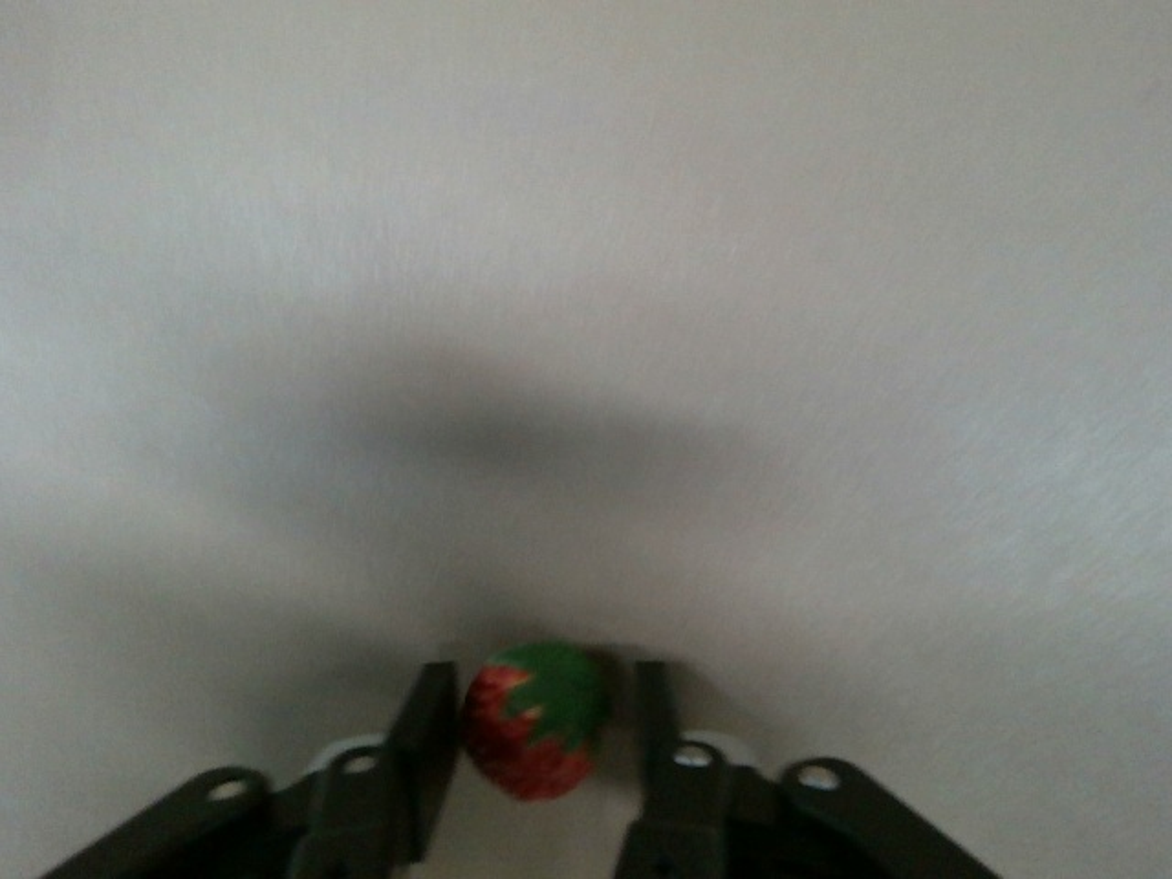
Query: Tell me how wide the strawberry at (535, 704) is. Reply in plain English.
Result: Somewhere near 1.1 inches.
